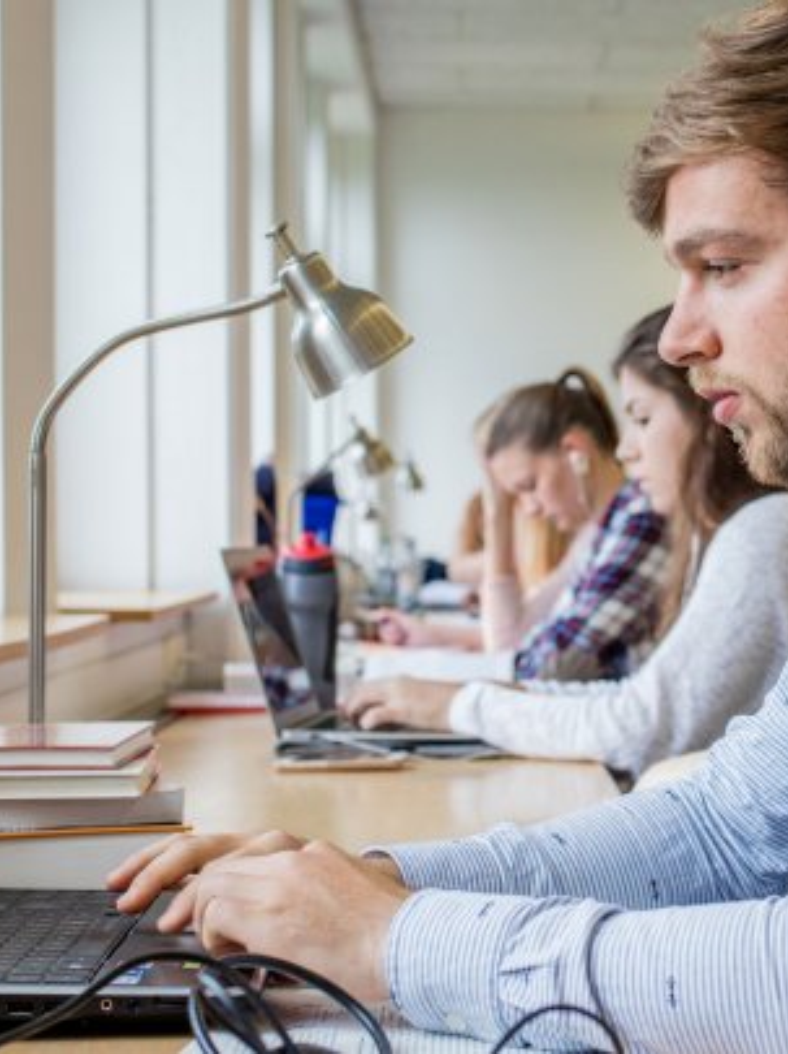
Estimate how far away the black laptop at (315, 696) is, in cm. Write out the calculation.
Edge pixels: (227, 548), (461, 757)
Physical size ≈ 39.9 cm
Size in pixels = sqrt((461 - 227)^2 + (757 - 548)^2) = 314 px
Focal length ≈ 2020 px
Depth = focal length * physical size / size in pixels = 2020 * 39.9 / 314 = 256.7 cm
